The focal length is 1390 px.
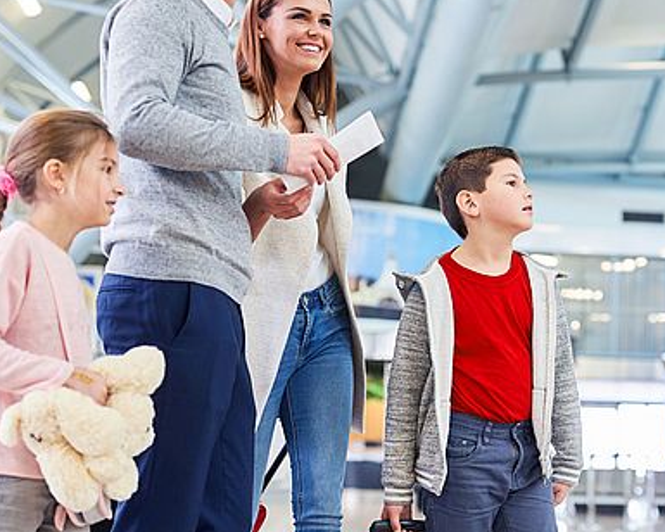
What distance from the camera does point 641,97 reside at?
3369 cm

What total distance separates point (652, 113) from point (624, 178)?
2.37 meters

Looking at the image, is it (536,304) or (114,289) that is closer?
(114,289)

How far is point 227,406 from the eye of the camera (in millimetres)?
2681

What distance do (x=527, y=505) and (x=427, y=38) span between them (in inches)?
717

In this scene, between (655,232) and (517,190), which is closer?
(517,190)

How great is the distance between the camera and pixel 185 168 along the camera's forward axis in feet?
8.55

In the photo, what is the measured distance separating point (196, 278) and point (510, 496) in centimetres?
120

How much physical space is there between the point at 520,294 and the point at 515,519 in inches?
22.3

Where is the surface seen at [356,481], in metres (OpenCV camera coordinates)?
(0.50, 4.45, 28.76)

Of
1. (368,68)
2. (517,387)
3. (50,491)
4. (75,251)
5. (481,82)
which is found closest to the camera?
(50,491)

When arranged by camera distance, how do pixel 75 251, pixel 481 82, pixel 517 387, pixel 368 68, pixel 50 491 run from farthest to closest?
pixel 368 68, pixel 481 82, pixel 75 251, pixel 517 387, pixel 50 491

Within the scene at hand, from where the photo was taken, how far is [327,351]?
330 cm

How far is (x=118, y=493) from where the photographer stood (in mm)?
2387

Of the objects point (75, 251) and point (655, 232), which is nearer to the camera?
point (75, 251)

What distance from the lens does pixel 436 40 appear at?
64.5ft

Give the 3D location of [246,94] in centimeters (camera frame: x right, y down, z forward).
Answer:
(-21, -42, 337)

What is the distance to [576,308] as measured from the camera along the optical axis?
35401 mm

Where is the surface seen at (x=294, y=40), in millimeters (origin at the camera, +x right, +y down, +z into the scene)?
(-90, -529, 3279)

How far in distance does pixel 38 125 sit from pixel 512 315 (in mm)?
1415

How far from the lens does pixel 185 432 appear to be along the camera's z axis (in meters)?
2.60

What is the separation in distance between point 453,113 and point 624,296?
13.7 metres

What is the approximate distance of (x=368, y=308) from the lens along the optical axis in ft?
90.0
